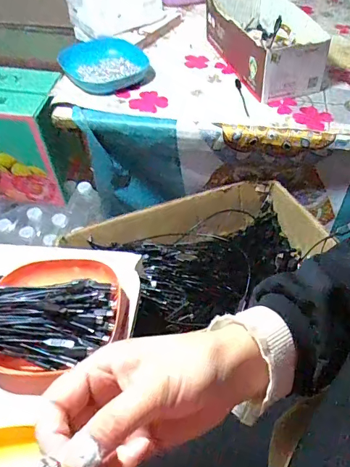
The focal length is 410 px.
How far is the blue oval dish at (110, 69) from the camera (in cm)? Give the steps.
Opposite edges: (65, 75), (147, 56)
True span ≈ 14.9 cm
Apparent span = √((147 - 65)² + (75 - 56)²) = 84 px
Distance = focal length · true span / apparent span = 410 · 14.9 / 84 = 72.7 cm
